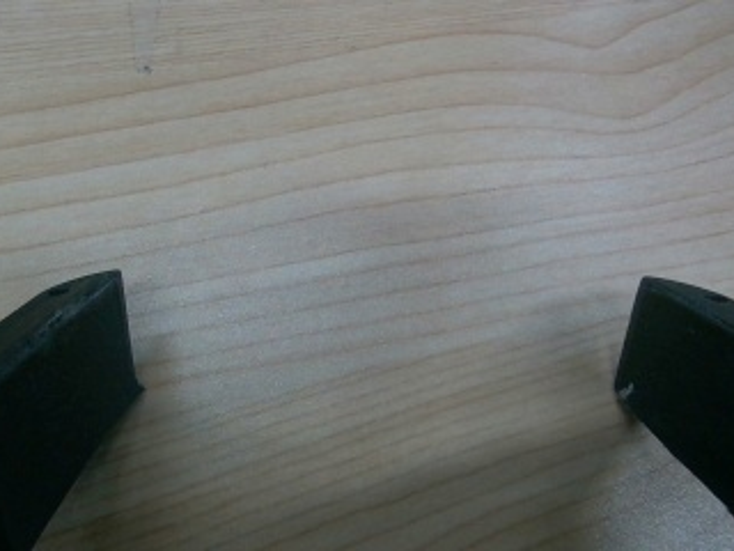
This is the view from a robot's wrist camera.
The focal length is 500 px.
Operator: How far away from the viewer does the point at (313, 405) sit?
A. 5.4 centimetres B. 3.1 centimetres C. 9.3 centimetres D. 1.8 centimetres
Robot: C. 9.3 centimetres
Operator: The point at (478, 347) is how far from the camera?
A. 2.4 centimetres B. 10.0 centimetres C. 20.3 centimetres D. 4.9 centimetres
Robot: B. 10.0 centimetres
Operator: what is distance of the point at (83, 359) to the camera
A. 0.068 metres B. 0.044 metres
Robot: A. 0.068 metres
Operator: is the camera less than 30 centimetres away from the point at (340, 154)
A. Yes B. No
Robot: A. Yes
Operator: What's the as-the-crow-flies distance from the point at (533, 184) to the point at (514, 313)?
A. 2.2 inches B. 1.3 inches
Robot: B. 1.3 inches
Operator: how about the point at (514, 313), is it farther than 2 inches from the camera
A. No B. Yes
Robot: B. Yes
